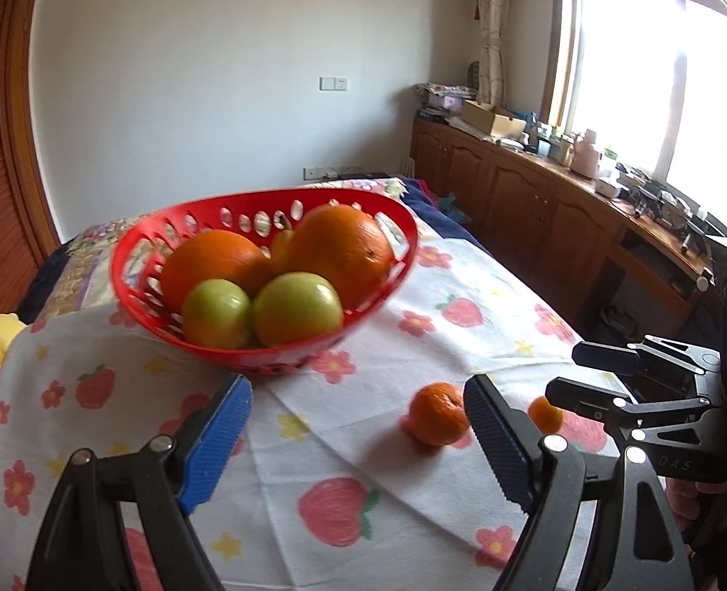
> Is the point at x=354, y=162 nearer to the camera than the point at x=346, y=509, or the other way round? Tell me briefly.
That would be the point at x=346, y=509.
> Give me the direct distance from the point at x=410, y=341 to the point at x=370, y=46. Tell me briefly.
They're about 2002 millimeters apart.
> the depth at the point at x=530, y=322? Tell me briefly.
Its depth is about 323 millimeters.
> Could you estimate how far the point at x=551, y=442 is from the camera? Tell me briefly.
About 69 millimeters.
